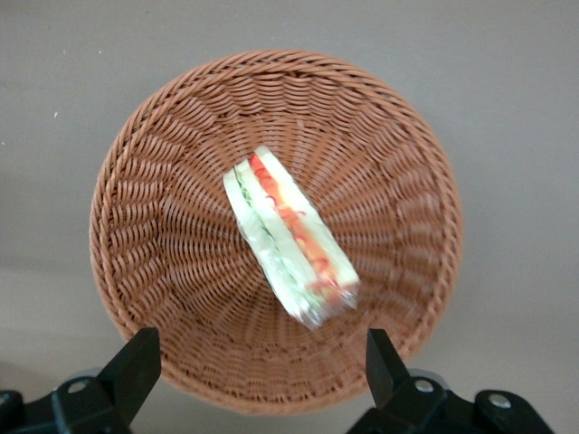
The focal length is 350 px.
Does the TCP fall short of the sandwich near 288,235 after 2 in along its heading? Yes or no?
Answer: yes
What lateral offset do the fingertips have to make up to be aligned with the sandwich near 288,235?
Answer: right: 1 cm
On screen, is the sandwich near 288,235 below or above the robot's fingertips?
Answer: above
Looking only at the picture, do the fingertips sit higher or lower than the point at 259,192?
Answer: lower
